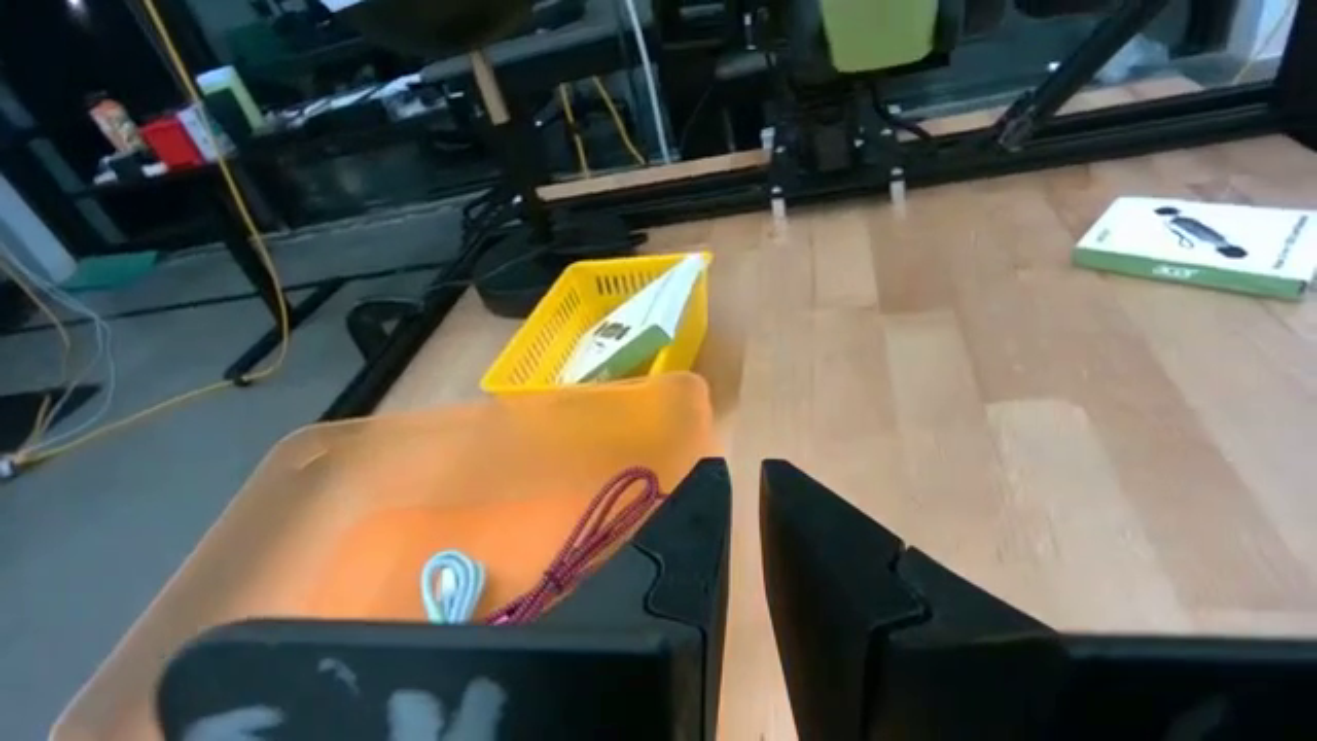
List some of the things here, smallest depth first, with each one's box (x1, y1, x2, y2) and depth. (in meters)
- light blue cable: [420, 550, 486, 624], 0.327 m
- dark red cable: [486, 467, 665, 624], 0.342 m
- white green box: [1072, 198, 1317, 301], 0.392 m
- orange plastic bin: [51, 373, 720, 741], 0.400 m
- yellow plastic basket: [482, 253, 708, 395], 0.506 m

